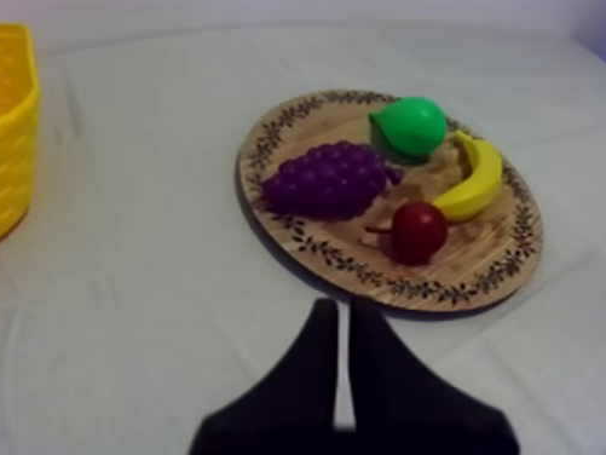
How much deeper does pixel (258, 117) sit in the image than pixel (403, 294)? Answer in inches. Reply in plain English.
Subtracting the depth of pixel (403, 294) from that of pixel (258, 117) gives 6.6 inches.
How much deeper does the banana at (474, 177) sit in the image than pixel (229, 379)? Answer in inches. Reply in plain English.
Subtracting the depth of pixel (229, 379) from that of the banana at (474, 177) gives 5.8 inches.
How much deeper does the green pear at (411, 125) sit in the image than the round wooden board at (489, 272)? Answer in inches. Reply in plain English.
Subtracting the depth of the round wooden board at (489, 272) from that of the green pear at (411, 125) gives 3.2 inches.
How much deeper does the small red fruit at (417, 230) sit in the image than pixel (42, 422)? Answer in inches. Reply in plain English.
Subtracting the depth of pixel (42, 422) from that of the small red fruit at (417, 230) gives 5.0 inches.
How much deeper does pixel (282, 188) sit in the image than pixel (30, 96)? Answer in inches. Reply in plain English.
Subtracting the depth of pixel (30, 96) from that of pixel (282, 188) gives 3.9 inches.
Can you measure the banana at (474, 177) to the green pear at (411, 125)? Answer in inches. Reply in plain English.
In the real scene, the banana at (474, 177) and the green pear at (411, 125) are separated by 3.5 inches, point to point.
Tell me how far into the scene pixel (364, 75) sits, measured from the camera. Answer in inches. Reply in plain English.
The estimated depth of pixel (364, 75) from the camera is 25.8 inches.
